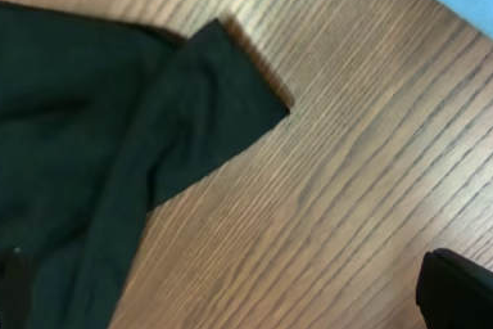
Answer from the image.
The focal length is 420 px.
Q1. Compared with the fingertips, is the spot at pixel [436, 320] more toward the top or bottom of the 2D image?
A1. The spot at pixel [436, 320] is nearer the bottom of the 2D image than the fingertips.

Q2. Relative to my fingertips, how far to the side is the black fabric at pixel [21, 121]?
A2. About 15.1 cm left.

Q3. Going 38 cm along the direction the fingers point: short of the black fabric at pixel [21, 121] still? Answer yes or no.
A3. no

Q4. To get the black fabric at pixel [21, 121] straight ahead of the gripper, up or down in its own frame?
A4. Move the gripper down.

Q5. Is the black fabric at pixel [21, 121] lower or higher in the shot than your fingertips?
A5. The black fabric at pixel [21, 121] is higher in the shot.

